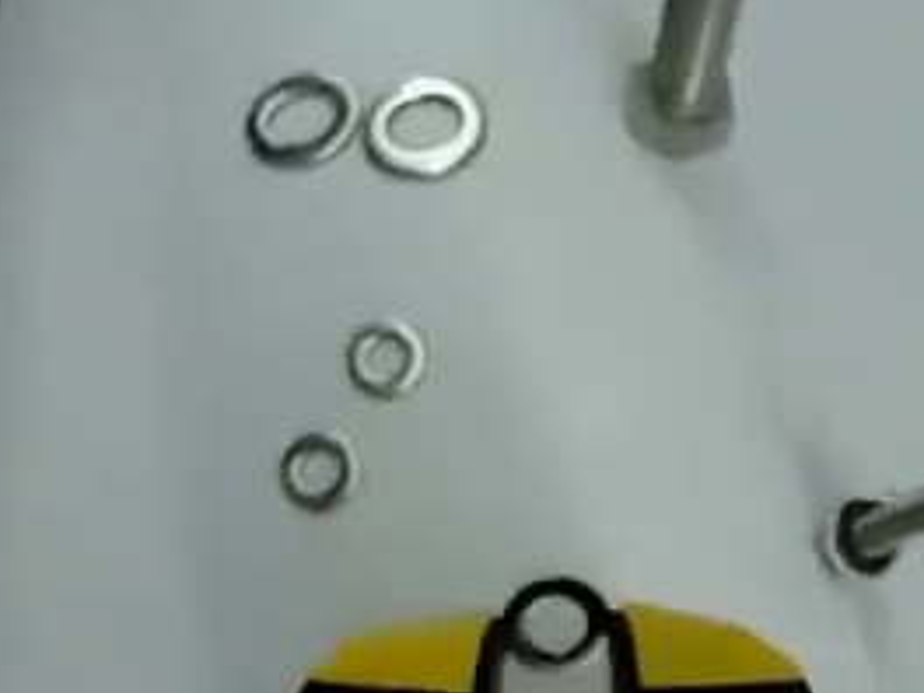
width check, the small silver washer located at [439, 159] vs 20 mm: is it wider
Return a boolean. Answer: True
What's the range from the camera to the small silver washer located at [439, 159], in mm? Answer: About 206 mm.
